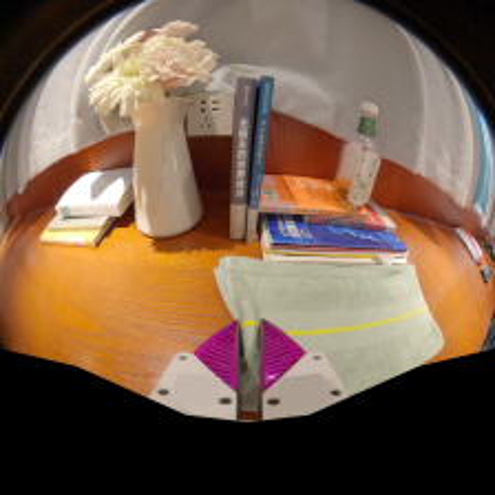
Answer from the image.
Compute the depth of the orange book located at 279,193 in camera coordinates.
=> 33.2 cm
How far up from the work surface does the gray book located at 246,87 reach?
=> 23.2 cm
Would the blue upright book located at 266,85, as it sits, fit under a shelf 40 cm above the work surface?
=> yes
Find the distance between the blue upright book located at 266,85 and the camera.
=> 15.7 cm
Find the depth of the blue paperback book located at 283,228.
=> 29.7 cm
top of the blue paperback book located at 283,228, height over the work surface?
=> 2.8 cm
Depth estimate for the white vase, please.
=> 27.5 cm
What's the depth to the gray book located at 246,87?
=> 16.1 cm
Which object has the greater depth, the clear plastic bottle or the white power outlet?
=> the white power outlet
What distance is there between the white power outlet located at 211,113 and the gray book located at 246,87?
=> 15.8 cm
